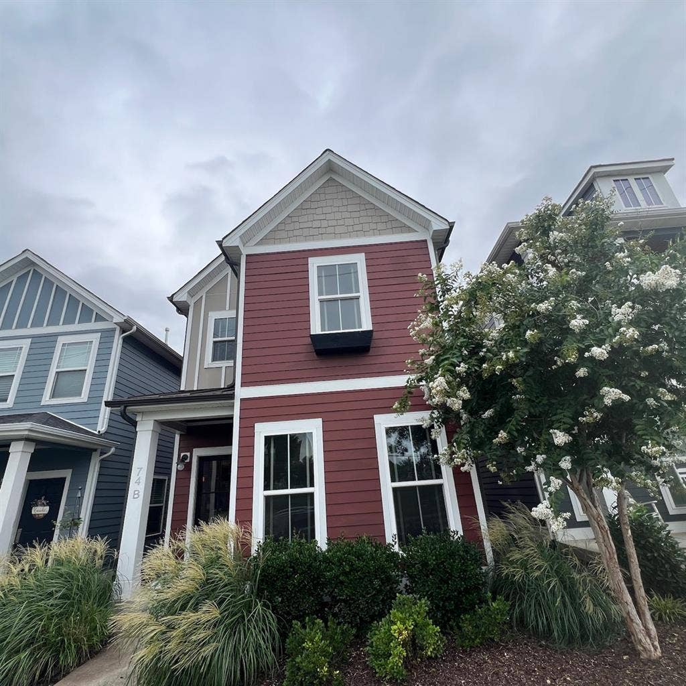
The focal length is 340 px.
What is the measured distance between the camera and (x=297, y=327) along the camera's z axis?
236 inches

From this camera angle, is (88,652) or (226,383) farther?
(226,383)

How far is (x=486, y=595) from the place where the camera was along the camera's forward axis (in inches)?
148

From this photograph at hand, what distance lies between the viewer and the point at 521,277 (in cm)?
420

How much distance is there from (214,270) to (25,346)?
5.45 m

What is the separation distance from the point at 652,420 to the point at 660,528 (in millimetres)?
2522

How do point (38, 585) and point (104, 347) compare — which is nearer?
point (38, 585)

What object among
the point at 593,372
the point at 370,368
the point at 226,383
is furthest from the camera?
the point at 226,383

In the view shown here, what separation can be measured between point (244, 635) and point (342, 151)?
819 centimetres

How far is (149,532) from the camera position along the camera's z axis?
28.0 ft

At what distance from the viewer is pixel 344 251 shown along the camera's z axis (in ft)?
21.2

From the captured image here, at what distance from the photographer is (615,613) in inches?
139

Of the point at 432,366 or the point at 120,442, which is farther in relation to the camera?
the point at 120,442

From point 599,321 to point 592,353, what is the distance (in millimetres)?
569

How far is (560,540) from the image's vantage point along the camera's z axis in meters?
6.02

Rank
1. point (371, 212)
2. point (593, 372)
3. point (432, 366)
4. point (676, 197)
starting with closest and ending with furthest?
point (593, 372) < point (432, 366) < point (371, 212) < point (676, 197)

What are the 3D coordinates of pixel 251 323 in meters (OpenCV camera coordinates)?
(-1.63, -0.34, 6.09)

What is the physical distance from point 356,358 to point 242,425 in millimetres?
2090

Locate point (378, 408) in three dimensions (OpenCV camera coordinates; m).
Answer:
(0.55, 1.03, 5.38)

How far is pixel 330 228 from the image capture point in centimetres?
669

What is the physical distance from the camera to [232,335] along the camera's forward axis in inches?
342

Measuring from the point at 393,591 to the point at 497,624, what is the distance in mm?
1067

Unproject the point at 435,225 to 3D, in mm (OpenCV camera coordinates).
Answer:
(1716, -2174, 6332)
